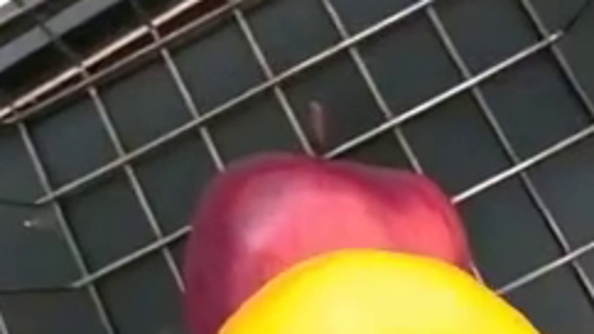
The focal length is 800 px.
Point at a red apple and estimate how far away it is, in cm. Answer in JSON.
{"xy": [322, 227], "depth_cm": 16.2}
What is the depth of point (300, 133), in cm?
23.6
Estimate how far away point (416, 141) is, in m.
0.231
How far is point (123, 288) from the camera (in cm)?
23.8
